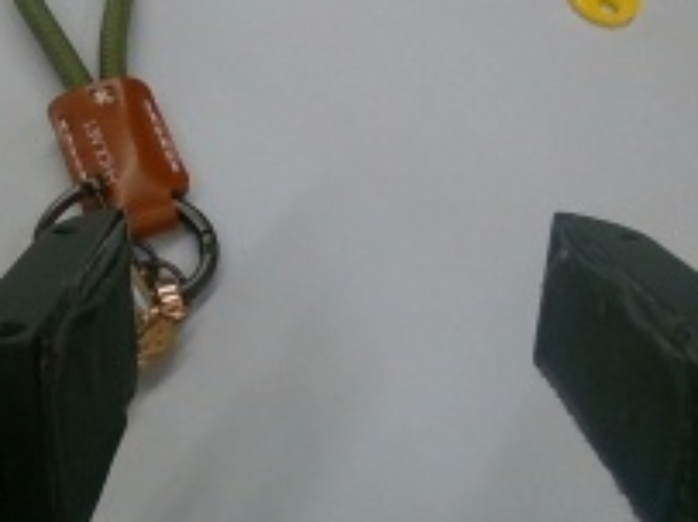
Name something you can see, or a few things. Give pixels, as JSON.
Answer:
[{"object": "cord key fob", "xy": [111, 125]}]

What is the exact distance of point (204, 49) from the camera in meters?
0.200

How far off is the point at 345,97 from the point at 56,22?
77mm

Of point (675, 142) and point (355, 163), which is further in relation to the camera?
point (675, 142)

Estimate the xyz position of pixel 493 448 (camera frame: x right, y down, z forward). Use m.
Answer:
(0.032, 0.042, 0.169)

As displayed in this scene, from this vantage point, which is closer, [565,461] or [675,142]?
[565,461]

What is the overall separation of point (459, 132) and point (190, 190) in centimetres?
7.4

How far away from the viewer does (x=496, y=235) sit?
19.3 cm

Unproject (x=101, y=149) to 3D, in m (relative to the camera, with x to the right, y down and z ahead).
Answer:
(-0.057, -0.026, 0.169)

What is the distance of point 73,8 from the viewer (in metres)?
0.198

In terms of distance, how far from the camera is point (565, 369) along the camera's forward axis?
0.346 ft

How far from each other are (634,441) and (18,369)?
2.73 inches

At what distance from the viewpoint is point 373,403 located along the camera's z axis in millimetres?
167

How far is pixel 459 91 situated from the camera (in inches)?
8.29

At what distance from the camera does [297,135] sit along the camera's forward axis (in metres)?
0.194

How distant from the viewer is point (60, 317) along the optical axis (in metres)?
0.079

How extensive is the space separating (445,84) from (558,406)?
92 mm

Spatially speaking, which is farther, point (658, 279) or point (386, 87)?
point (386, 87)
